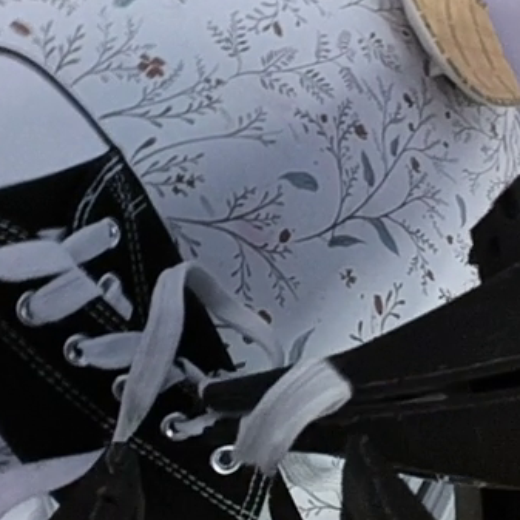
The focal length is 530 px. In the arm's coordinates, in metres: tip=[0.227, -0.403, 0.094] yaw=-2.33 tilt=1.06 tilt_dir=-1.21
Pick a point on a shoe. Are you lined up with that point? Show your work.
Shoe: at (45, 284)
Spot straight below the gripper: (242, 466)
Gap right in the picture ~ -0.028 m
Gap up in the picture ~ 0.042 m
Picture right, in the arm's axes = (cos(yaw), sin(yaw)) = (cos(-2.33), sin(-2.33)) = (-0.688, -0.725)
Picture up, in the arm's axes = (-sin(yaw), cos(yaw)) = (0.725, -0.688)
Move = gap right * picture right + gap up * picture up = -0.028 * (-0.688, -0.725) + 0.042 * (0.725, -0.688) = (0.050, -0.009) m
Goal = tip + move = (0.227, -0.403) + (0.050, -0.009) = (0.277, -0.412) m
Length of the move = sqrt(0.050**2 + (-0.009)**2) = 0.051 m
Lined up (within 0.02 m)? 0.051 >= 0.02, so no
